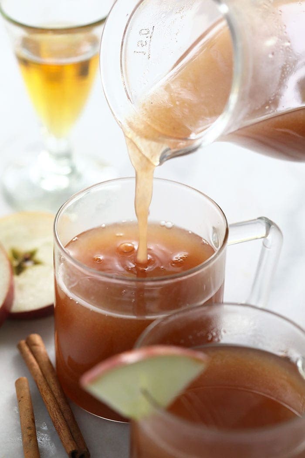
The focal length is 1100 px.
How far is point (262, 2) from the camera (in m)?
0.53
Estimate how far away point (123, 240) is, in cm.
56.8
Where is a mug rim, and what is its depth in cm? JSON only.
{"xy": [121, 277], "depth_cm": 50.6}
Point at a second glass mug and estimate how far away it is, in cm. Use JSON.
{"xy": [135, 299], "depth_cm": 51.3}
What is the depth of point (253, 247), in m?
0.68
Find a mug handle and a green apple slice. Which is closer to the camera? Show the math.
Mug handle: at (265, 254), depth ≈ 58.1 cm
Green apple slice: at (144, 378), depth ≈ 43.8 cm
Comparison: 43.8 < 58.1
Answer: green apple slice
